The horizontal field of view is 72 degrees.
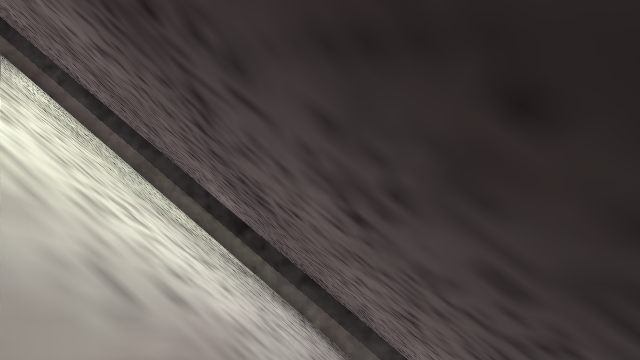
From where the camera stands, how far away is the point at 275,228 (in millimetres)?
930

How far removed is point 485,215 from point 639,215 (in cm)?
6.6

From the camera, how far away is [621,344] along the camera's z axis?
0.618ft

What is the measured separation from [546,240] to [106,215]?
0.299m

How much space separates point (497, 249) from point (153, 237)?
0.329 m

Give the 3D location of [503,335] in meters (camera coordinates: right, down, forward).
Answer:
(0.133, 0.113, 0.318)

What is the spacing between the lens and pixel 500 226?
0.177m

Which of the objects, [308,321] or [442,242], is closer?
[442,242]

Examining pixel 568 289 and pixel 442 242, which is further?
pixel 442 242

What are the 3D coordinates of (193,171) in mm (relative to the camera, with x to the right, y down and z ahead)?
(-377, -25, 1307)

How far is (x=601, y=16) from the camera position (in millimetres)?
79

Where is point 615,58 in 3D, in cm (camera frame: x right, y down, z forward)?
(5.7, -2.3, 8.4)

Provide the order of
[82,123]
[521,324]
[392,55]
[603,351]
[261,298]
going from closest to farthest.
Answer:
1. [392,55]
2. [603,351]
3. [521,324]
4. [261,298]
5. [82,123]

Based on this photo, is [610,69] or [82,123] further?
[82,123]

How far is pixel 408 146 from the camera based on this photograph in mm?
176

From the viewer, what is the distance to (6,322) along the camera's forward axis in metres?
0.102

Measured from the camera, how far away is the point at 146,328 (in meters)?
0.173

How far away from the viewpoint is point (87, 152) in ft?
2.391

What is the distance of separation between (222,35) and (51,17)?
1.917 feet

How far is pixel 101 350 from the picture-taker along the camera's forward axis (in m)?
0.127

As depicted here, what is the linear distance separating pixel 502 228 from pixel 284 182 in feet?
0.897

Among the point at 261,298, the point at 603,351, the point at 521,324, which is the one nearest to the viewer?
the point at 603,351

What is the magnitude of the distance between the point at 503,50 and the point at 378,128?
8.3cm
